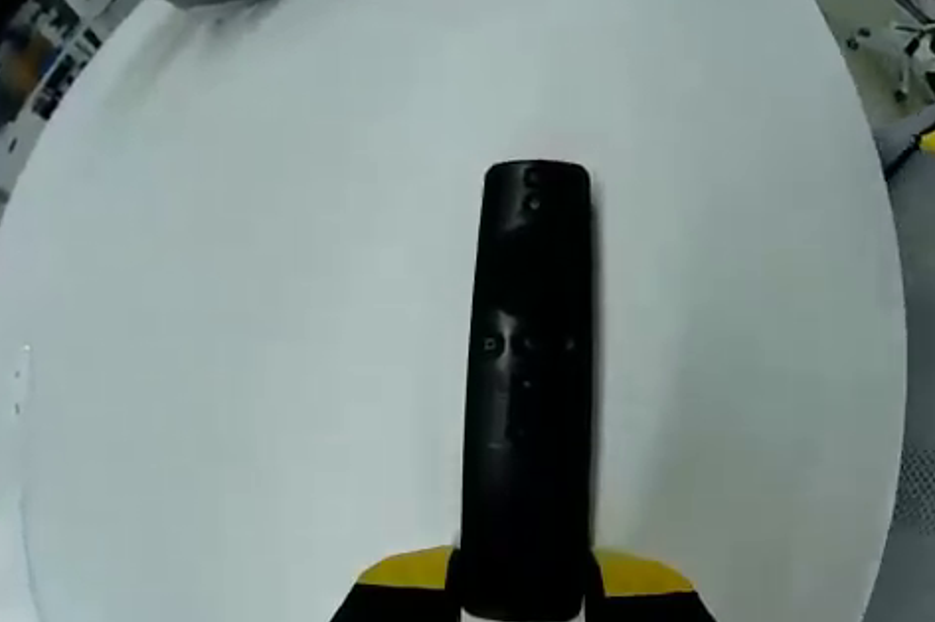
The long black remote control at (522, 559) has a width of 3.5 cm.
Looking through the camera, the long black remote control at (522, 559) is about 10.1 cm away.
